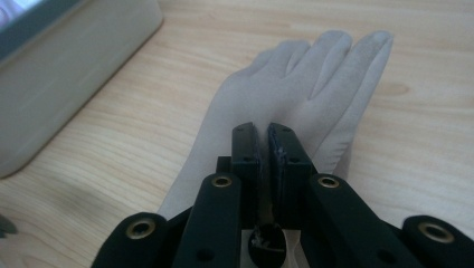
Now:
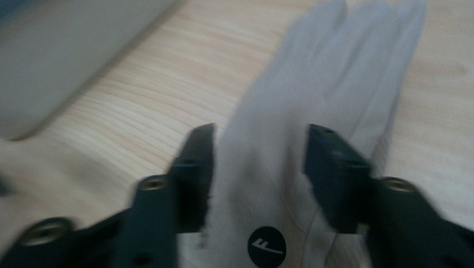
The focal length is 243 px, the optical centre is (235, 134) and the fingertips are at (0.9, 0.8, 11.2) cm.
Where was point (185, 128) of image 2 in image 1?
[174, 155]
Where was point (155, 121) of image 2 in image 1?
[144, 149]
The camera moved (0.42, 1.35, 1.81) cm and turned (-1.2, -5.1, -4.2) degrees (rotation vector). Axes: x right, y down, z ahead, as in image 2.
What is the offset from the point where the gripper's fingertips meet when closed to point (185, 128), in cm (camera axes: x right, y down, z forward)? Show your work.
Same point in image 1: (174, 155)
Lens distortion: small
Corrected for the turn = (174, 155) rotated by (1.2, 5.1, 4.2) degrees = (195, 146)
Parallax in y = 146 - 128 = 18 px
Pixels from centre = 146 - 134 = 12 px
Depth = (focal length * move down - pixels from centre * move ahead) / parallax = (243 * 1.35 - 12 * 1.81) / 18 = (328.05 - 21.72) / 18 = 306.33 / 18 = 17.0 cm
Right of the camera = (x - centre x) * depth / focal length = (185 - 235) * 17.0 / 243 = -3.5 cm
Down from the camera = (y - centre y) * depth / focal length = (128 - 134) * 17.0 / 243 = -0.4 cm
From the fingertips = (right, down, depth) - fingertips = (-3.5, -0.4, 17.0) - (0.9, 0.8, 11.2) = (-4.4, -1.2, 5.8) cm
Between the fingers? no
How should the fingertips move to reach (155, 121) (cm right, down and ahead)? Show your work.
Same point in image 1: (144, 149)
Lens distortion: small
Corrected for the turn = (144, 149) rotated by (1.2, 5.1, 4.2) degrees = (167, 138)
Parallax in y = 138 - 121 = 17 px
Pixels from centre = 138 - 134 = 4 px
Depth = (focal length * move down - pixels from centre * move ahead) / parallax = (243 * 1.35 - 4 * 1.81) / 17 = (328.05 - 7.24) / 17 = 320.81 / 17 = 18.9 cm
Right of the camera = (x - centre x) * depth / focal length = (155 - 235) * 18.9 / 243 = -6.2 cm
Down from the camera = (y - centre y) * depth / focal length = (121 - 134) * 18.9 / 243 = -1.0 cm
From the fingertips = (right, down, depth) - fingertips = (-6.2, -1.0, 18.9) - (0.9, 0.8, 11.2) = (-7.1, -1.8, 7.7) cm
Between the fingers? no
